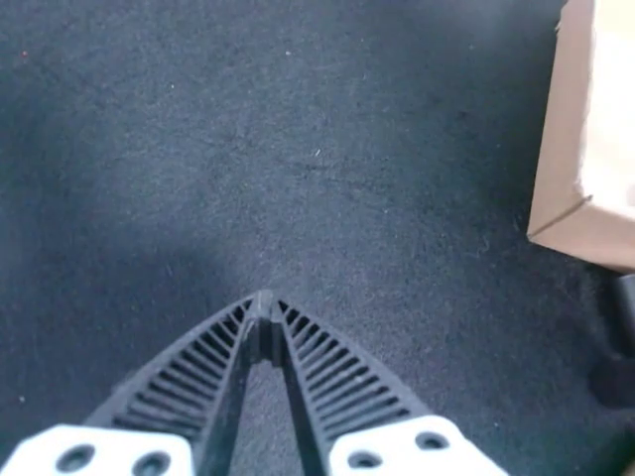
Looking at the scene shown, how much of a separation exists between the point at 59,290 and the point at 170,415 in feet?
0.35

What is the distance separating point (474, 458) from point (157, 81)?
0.19 meters

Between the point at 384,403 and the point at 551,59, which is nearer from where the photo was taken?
the point at 384,403

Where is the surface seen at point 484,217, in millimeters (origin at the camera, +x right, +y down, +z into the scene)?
(76, -6, 193)

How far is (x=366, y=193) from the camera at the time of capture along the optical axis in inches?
7.56

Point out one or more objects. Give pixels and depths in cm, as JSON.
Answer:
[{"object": "black worktop", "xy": [249, 149], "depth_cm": 19.5}]

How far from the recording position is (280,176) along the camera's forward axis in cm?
19.2

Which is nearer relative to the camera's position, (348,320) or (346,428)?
(346,428)

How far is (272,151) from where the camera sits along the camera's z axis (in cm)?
19.6

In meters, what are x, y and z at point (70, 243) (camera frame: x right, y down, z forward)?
(-0.090, 0.005, 0.172)

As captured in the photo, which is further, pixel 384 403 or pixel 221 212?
pixel 221 212

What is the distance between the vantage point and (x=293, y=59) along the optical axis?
8.53 inches

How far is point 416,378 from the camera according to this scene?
164 mm

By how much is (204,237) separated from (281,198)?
0.04 m

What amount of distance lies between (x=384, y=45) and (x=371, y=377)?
182mm

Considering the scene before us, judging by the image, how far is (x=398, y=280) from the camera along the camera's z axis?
0.585ft

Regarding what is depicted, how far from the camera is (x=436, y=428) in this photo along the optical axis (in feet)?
0.26

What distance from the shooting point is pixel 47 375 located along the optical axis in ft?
0.50
